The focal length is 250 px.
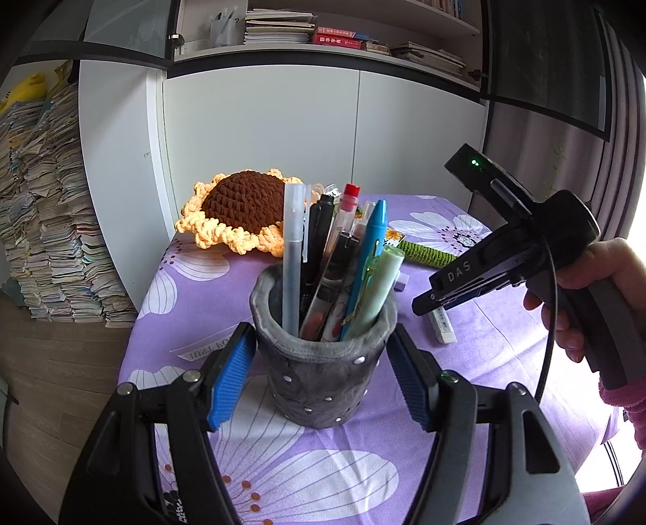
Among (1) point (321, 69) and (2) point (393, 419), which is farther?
(1) point (321, 69)

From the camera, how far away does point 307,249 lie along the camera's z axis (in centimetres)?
12.4

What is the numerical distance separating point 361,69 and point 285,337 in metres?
0.729

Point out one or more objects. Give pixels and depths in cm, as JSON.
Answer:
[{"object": "purple flowered tablecloth", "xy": [323, 477], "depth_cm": 11.5}, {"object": "eraser", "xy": [442, 327], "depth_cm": 21.4}, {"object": "grey felt pen holder", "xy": [319, 380], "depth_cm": 9.7}]

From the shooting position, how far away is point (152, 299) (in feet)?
0.758

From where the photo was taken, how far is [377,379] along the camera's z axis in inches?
7.09

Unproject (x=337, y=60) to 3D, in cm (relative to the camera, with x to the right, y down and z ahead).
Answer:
(3.5, -55.1, 50.4)

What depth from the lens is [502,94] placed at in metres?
0.554

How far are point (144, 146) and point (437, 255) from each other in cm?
66.0

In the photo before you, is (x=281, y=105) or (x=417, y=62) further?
(x=417, y=62)

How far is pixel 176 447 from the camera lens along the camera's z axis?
43mm

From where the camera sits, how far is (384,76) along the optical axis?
1.770ft

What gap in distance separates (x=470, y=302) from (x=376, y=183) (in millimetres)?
569

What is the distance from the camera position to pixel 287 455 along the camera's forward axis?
12.6 cm

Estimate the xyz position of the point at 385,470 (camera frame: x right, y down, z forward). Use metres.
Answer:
(0.041, 0.137, 0.118)

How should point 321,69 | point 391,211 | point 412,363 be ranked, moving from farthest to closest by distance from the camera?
point 321,69 > point 391,211 > point 412,363

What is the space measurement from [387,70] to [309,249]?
2.372 feet

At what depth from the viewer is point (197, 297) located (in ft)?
0.807
